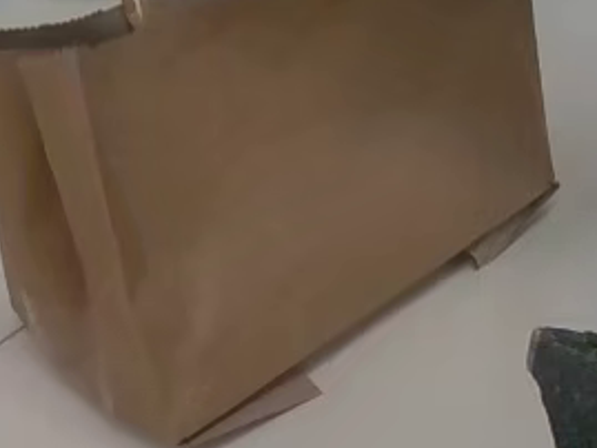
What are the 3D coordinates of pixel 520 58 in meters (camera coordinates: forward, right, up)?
(0.363, 0.086, 0.064)

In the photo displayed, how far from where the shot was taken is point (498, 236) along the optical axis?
0.38 m

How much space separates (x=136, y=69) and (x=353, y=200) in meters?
0.09

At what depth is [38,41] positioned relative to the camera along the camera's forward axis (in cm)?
25.7

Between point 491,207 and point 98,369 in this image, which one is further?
point 491,207

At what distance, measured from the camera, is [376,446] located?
0.941 feet

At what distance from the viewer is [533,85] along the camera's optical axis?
36.9 cm

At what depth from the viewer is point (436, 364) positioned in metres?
0.32

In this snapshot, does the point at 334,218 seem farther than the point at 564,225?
No

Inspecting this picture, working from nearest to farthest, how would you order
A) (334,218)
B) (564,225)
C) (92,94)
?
(92,94), (334,218), (564,225)

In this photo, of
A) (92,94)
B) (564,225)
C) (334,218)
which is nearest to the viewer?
(92,94)

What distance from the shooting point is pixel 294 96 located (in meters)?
0.30

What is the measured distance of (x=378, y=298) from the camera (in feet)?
1.08

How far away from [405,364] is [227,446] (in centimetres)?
7.3

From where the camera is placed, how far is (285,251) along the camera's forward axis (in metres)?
0.29

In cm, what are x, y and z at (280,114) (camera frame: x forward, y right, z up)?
(30.0, -0.6, 3.7)

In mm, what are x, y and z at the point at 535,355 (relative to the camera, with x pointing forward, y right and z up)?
(107, 28, -16)

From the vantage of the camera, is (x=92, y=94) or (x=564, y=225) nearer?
(x=92, y=94)

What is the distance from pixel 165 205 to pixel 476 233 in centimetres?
14.3

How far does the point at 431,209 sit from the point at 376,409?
0.270 feet

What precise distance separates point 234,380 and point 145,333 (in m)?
0.04

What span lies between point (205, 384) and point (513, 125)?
0.561ft

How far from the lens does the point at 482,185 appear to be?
1.173 feet
